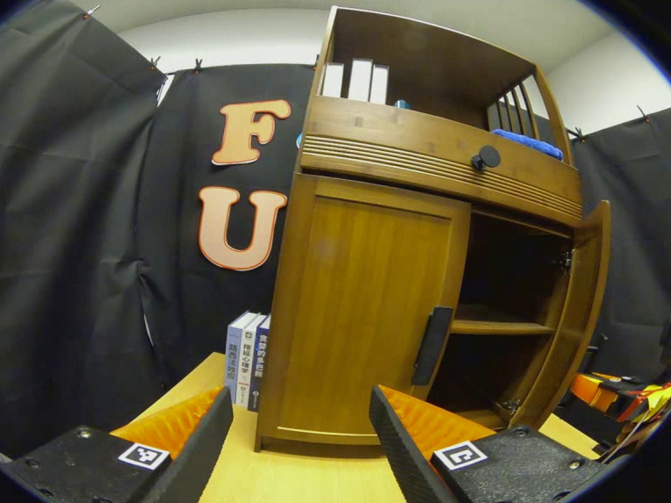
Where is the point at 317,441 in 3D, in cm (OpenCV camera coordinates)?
(-2.1, 40.4, 41.5)

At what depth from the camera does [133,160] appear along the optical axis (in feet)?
2.686

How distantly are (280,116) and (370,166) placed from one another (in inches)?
29.98

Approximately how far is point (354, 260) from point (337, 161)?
0.164 meters

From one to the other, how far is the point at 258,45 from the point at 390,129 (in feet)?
3.725

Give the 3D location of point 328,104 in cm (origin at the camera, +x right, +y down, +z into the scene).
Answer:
(-0.4, -26.3, 38.9)

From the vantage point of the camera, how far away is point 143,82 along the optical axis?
2.465 ft

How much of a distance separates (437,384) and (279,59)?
5.021ft

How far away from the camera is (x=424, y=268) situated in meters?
0.407

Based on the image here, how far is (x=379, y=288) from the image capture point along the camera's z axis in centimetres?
40.3

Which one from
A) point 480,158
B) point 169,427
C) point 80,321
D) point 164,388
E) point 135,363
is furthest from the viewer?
point 164,388

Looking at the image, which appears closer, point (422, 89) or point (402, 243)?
point (402, 243)

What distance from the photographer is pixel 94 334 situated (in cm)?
65.5

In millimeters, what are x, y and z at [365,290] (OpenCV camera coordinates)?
(45, 63, 402)

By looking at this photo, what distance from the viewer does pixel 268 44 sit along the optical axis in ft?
3.123

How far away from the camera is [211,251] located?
0.957 m

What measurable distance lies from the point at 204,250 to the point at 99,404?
2.699ft

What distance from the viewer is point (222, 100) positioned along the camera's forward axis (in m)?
0.935

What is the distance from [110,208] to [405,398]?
1057mm

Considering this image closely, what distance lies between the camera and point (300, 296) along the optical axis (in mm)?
395

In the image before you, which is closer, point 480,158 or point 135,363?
point 480,158

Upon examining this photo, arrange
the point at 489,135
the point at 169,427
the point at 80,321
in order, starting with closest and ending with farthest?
1. the point at 169,427
2. the point at 489,135
3. the point at 80,321

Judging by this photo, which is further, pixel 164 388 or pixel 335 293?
pixel 164 388
